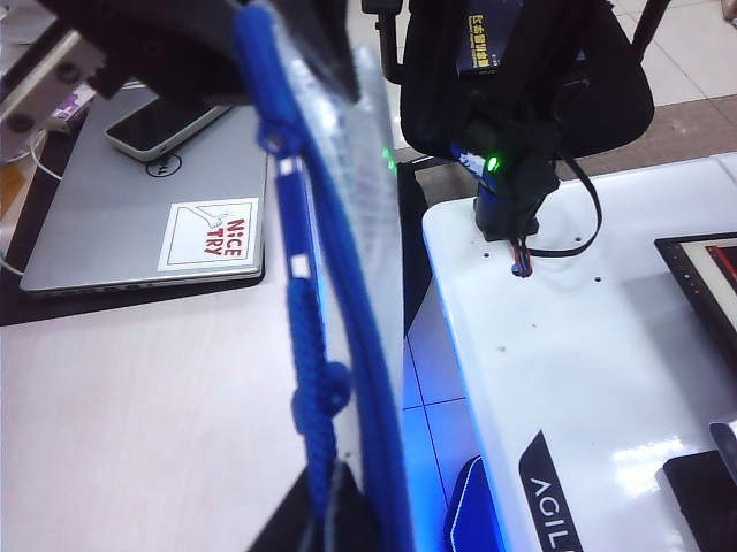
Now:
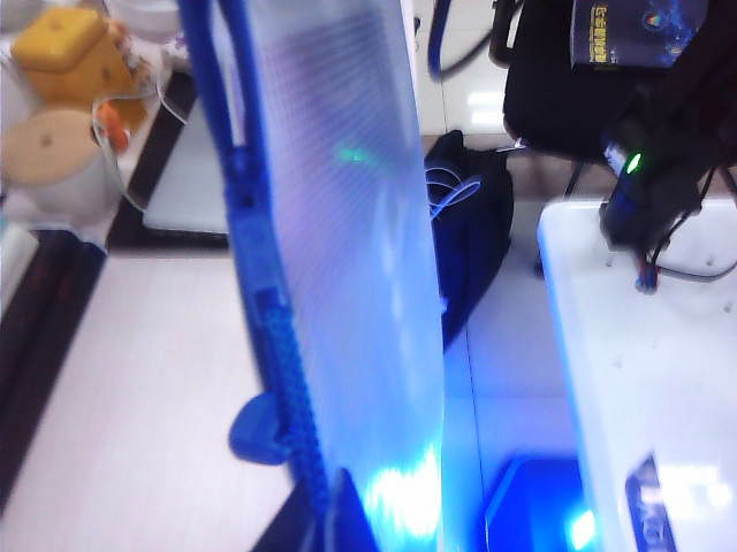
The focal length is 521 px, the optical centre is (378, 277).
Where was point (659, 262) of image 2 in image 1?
[530, 245]
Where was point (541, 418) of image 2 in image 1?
hidden
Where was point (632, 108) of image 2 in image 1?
[476, 107]
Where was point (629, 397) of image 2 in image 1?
[516, 378]
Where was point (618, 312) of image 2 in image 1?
[501, 299]
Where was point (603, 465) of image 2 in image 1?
[498, 448]
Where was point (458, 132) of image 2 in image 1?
hidden
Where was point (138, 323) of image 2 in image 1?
[24, 390]
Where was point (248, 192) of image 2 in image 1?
moved
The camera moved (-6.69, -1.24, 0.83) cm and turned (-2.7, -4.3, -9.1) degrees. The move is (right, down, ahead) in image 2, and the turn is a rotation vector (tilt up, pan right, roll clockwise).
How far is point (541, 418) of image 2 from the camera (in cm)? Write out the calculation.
In image 1: hidden, so can't triangulate
Depth by eye ≈ 116.0 cm
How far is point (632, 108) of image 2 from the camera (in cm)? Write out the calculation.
In image 1: (476, 107)
Lens distortion: small
Corrected for the turn = (476, 107) rotated by (2.7, 4.3, 9.1) degrees = (548, 97)
Parallax in x = 548 - 632 = -84 px
Pixels from centre = 548 - 378 = 170 px
Depth = (focal length · move right - pixels from centre · move ahead) / parallax = (521 · (-6.69) - 170 · 0.83) / (-84) = (-3485.49 - 141.1) / (-84) = -3626.59 / (-84) = 43.2 cm
